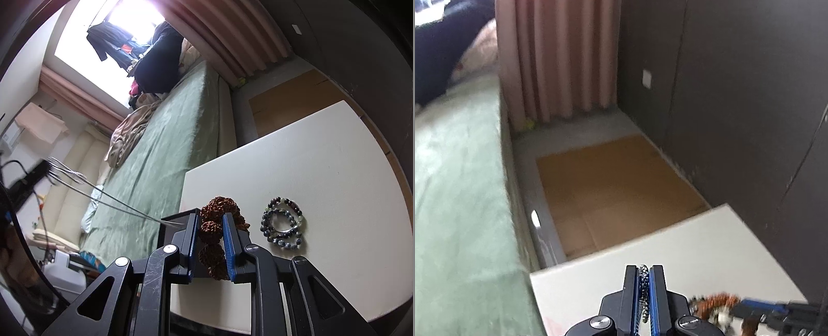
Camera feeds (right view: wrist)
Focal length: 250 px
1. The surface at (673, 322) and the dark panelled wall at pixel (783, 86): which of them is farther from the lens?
the dark panelled wall at pixel (783, 86)
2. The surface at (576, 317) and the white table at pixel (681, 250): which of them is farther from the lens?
the white table at pixel (681, 250)
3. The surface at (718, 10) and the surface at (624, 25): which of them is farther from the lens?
the surface at (624, 25)
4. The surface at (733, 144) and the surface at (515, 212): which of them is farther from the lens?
the surface at (733, 144)
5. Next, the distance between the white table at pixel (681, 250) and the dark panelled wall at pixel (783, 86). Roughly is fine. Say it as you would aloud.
six hundred nineteen millimetres
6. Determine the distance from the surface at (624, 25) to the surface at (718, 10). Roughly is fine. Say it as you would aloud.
eight hundred sixty-three millimetres
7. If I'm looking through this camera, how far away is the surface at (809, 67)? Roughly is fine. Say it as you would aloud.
five hundred forty-five millimetres
